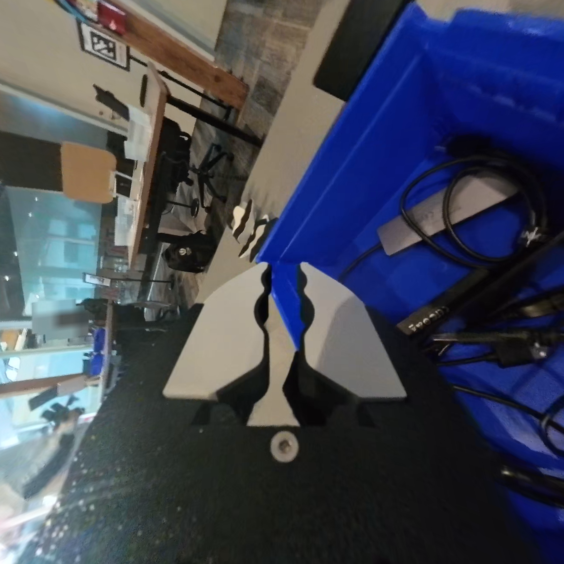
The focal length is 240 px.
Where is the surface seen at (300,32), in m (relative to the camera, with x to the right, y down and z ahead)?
(0.116, -1.606, 1.523)

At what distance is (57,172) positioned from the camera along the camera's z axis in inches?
50.35

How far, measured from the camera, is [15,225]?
3207 mm

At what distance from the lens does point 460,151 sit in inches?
7.60

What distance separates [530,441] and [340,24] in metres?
0.486

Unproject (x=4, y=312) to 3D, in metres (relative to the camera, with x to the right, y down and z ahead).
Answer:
(-4.706, 0.510, 4.009)

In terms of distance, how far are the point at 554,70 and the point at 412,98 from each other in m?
0.087

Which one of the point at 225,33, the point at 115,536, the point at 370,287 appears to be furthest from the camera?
the point at 225,33

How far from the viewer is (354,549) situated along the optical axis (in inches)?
1.48

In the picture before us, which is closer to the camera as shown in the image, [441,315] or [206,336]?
[206,336]

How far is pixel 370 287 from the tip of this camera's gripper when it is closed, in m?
0.151

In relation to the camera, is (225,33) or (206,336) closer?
(206,336)

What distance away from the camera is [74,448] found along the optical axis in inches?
152.14

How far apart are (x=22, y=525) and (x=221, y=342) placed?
6.015m

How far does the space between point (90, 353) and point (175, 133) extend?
11.271 ft

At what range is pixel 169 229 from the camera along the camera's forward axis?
237.1cm

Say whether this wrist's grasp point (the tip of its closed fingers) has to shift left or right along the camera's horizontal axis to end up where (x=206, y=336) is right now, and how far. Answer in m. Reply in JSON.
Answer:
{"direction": "left", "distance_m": 0.027}

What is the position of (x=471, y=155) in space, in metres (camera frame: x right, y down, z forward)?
(0.143, -0.095, 0.178)

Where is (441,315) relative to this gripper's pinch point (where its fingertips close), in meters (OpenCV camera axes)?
(0.127, 0.036, 0.046)

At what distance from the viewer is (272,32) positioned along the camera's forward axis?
178.2cm

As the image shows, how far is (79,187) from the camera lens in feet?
4.489

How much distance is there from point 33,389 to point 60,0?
4.660 metres

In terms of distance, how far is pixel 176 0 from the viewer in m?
2.390

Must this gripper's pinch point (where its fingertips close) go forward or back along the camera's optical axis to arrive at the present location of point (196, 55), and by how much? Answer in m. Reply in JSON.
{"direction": "forward", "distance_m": 1.592}

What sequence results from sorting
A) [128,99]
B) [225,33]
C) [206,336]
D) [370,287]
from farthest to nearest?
[128,99]
[225,33]
[370,287]
[206,336]

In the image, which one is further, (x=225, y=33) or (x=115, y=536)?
(x=225, y=33)

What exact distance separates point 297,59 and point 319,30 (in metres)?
1.583
